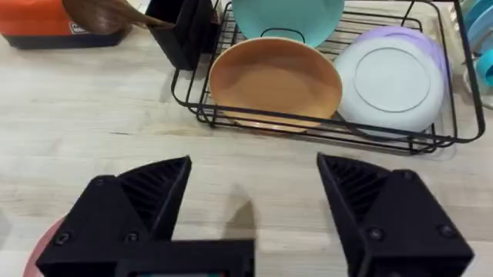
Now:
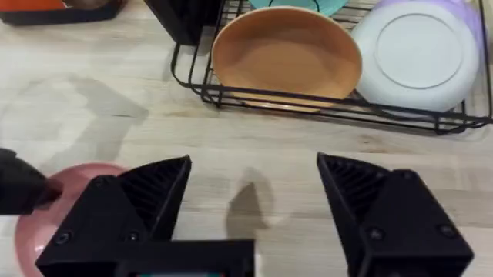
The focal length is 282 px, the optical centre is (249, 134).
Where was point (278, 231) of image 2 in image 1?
[267, 243]
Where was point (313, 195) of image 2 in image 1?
[300, 209]
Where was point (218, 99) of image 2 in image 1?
[212, 118]
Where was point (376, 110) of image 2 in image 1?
[355, 131]
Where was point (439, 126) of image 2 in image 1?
[413, 146]
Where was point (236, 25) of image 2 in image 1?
[232, 52]
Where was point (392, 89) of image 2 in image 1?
[370, 112]
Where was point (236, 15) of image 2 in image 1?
[231, 45]
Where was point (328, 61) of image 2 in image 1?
[312, 85]
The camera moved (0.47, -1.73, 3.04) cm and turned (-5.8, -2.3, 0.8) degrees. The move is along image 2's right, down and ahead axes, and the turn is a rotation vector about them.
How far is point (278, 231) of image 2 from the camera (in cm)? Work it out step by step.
Same point in image 1: (267, 243)
Lens distortion: small
Corrected for the turn = (267, 243) rotated by (5.8, 2.3, -0.8) degrees = (279, 211)
Parallax in y = 211 - 231 = -20 px
Pixels from centre = 211 - 134 = 77 px
Depth = (focal length * move down - pixels from centre * move ahead) / parallax = (282 * (-1.73) - 77 * 3.04) / (-20) = (-487.86 - 234.08) / (-20) = -721.94 / (-20) = 36.1 cm
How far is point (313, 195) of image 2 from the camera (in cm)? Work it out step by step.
Same point in image 1: (300, 209)
Lens distortion: small
Corrected for the turn = (300, 209) rotated by (5.8, 2.3, -0.8) degrees = (311, 179)
Parallax in y = 179 - 195 = -16 px
Pixels from centre = 179 - 134 = 45 px
Depth = (focal length * move down - pixels from centre * move ahead) / parallax = (282 * (-1.73) - 45 * 3.04) / (-16) = (-487.86 - 136.8) / (-16) = -624.66 / (-16) = 39.0 cm
